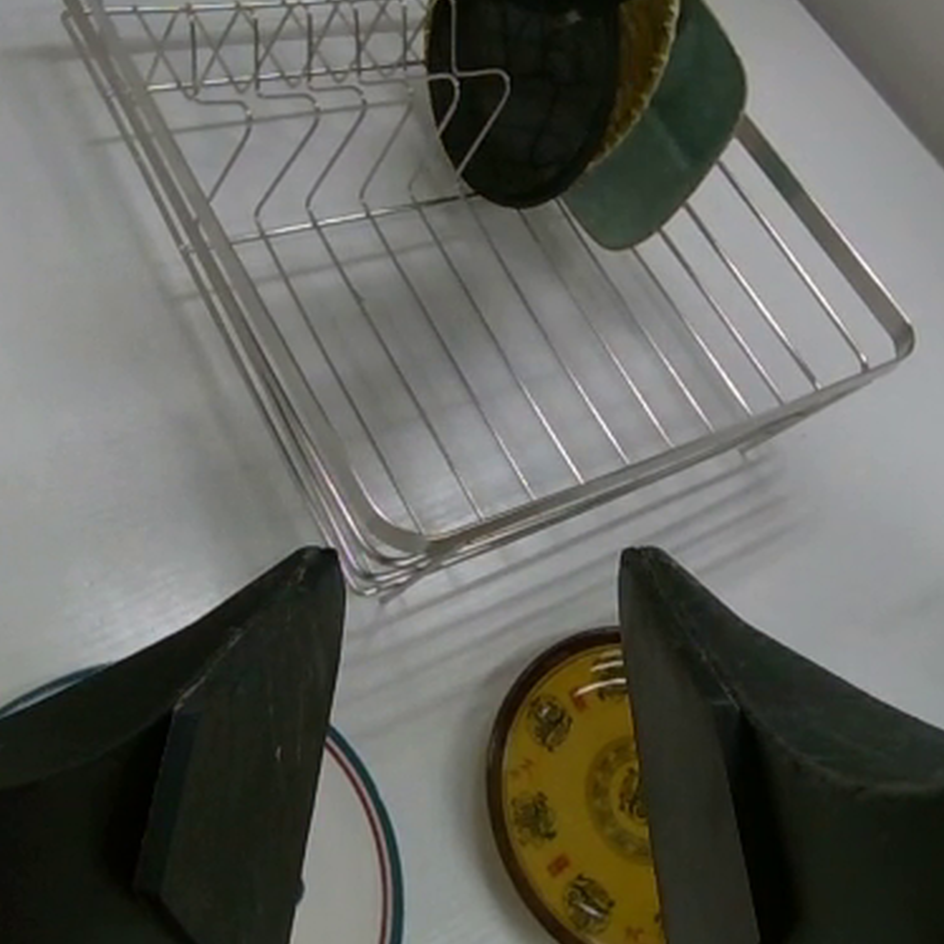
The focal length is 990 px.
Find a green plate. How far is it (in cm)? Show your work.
Location: (682, 119)
Edges: (606, 248), (721, 23)
Span in the image = sqrt((721 - 606)^2 + (248 - 23)^2) = 253 px
True span ≈ 12.8 cm
Depth = focal length * true span / span in the image = 990 * 12.8 / 253 = 50.1 cm
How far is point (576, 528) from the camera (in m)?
0.50
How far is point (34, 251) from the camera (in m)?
0.47
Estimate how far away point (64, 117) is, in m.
0.52
